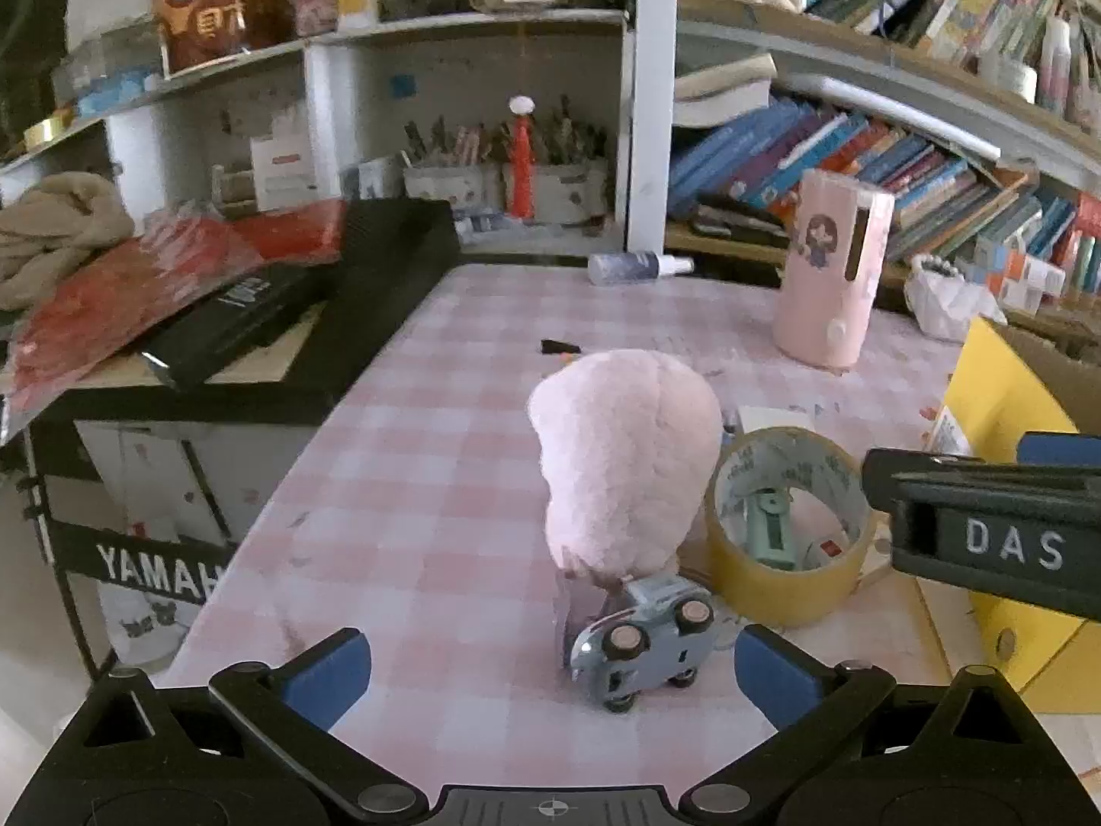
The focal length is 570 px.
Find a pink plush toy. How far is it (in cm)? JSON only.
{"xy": [627, 427], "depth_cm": 22.0}
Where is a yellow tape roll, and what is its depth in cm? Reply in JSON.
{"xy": [784, 454], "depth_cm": 27.7}
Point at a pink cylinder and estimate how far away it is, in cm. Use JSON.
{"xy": [835, 261], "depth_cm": 38.5}
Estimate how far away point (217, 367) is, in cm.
40.0
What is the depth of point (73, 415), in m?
0.425
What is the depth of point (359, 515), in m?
0.302
